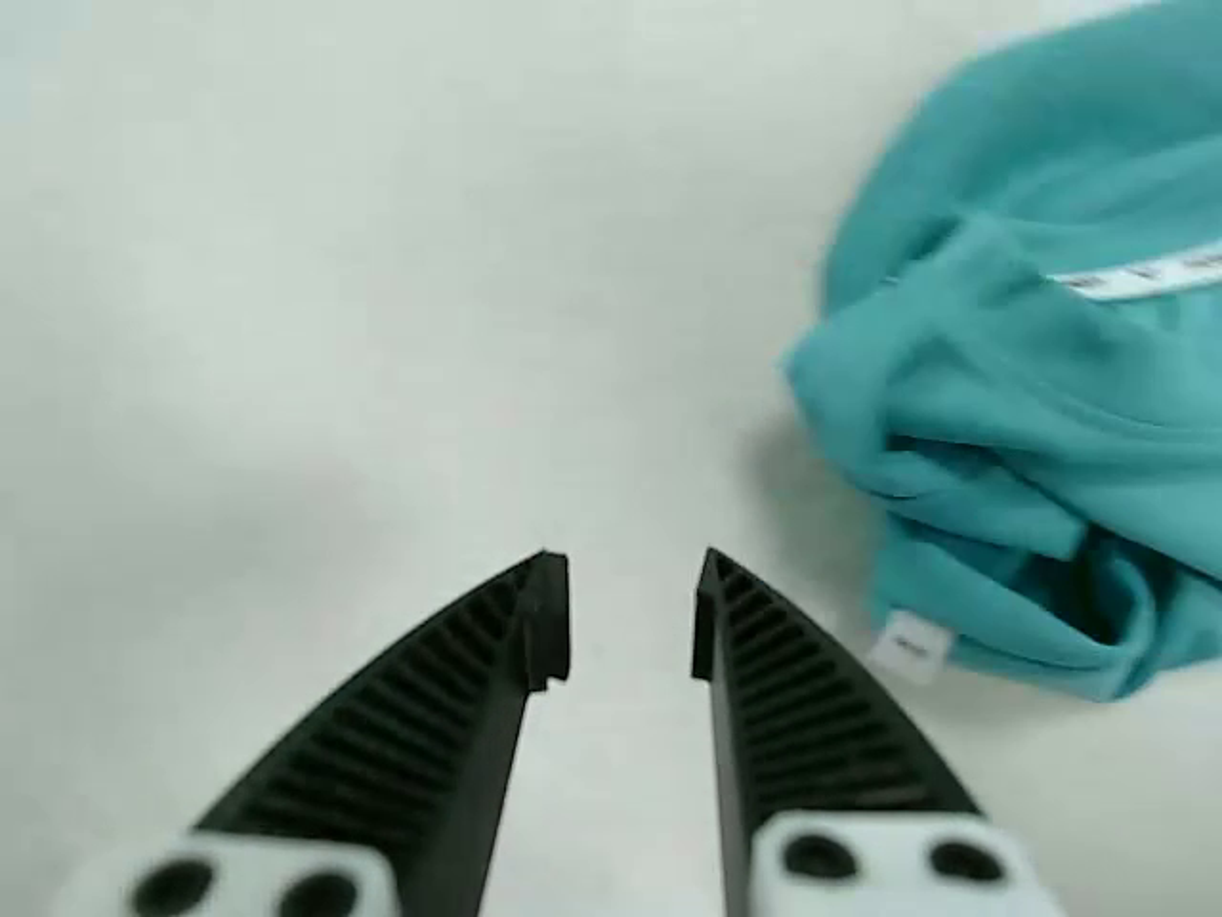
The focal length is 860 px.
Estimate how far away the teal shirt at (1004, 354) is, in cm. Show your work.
True size ~ 16.7 cm
Opposite edges: (1004, 48), (1004, 673)
Size in pixels = 673 - 48 = 625 px
Depth = focal length * true size / size in pixels = 860 * 16.7 / 625 = 23.0 cm
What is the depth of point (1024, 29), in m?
0.229
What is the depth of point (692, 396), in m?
0.241
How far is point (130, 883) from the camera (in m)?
0.069
